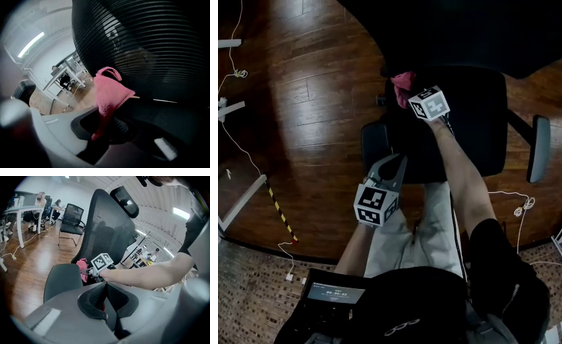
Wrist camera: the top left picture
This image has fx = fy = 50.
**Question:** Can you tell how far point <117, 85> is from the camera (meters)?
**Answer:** About 0.100m from the camera.

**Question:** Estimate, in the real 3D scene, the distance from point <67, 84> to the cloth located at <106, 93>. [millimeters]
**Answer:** I'd say 2512mm.

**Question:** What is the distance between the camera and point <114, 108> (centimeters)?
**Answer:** About 9.2cm.

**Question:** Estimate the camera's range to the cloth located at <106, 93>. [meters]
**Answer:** 0.095m, roughly.

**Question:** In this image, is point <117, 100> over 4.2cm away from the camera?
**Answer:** Yes.

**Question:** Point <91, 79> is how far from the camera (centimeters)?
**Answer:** Looks like 144.9cm.

